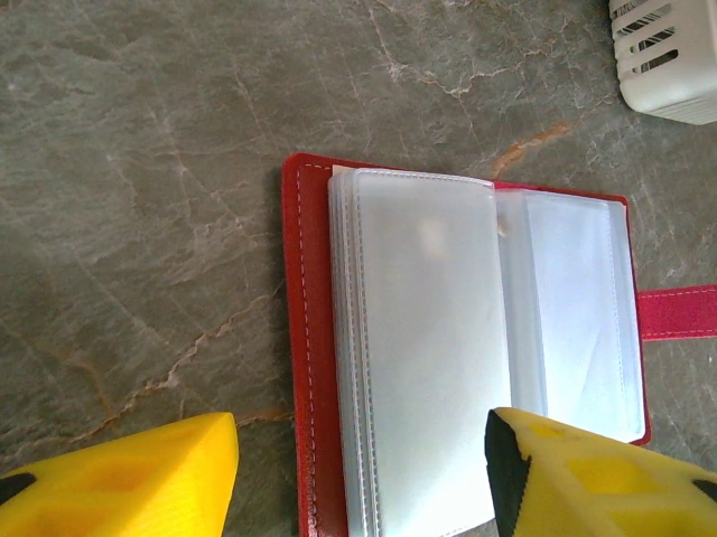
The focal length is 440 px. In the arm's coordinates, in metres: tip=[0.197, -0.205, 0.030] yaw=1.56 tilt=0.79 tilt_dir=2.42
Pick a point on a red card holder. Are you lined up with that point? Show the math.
Red card holder: at (670, 313)
Going straight down, the gripper lands at: (331, 422)
Gap right in the picture ≈ 0.160 m
Gap up in the picture ≈ 0.025 m
Picture right, in the arm's axes = (cos(yaw), sin(yaw)) = (cos(1.56), sin(1.56)) = (0.011, 1.000)
Picture up, in the arm's axes = (-sin(yaw), cos(yaw)) = (-1.000, 0.011)
Move = gap right × picture right + gap up × picture up = 0.160 × (0.011, 1.000) + 0.025 × (-1.000, 0.011) = (-0.023, 0.160) m
Goal = tip + move = (0.197, -0.205) + (-0.023, 0.160) = (0.174, -0.045) m
Distance to move = √((-0.023)² + 0.160²) = 0.162 m
Lined up (within 0.02 m)? 0.162 ≥ 0.02, so no
